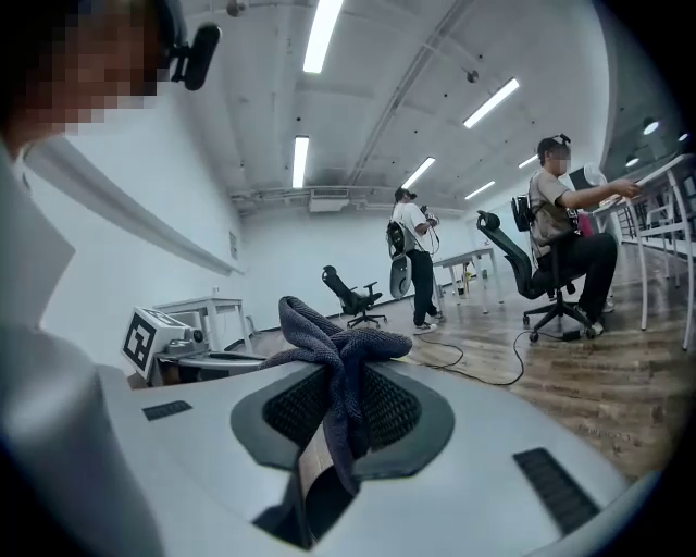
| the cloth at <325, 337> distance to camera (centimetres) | 10.3 |
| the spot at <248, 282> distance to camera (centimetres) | 347.3 |
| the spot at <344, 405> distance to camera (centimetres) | 9.4 |
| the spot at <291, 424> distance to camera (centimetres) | 6.0 |
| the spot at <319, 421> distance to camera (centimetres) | 8.4 |
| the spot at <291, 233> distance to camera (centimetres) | 385.3 |
